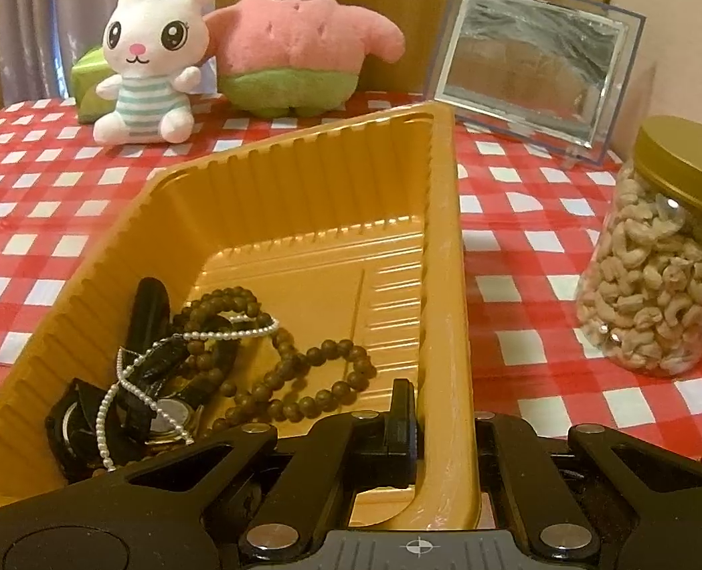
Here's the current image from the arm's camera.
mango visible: NO
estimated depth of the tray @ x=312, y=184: 282 mm
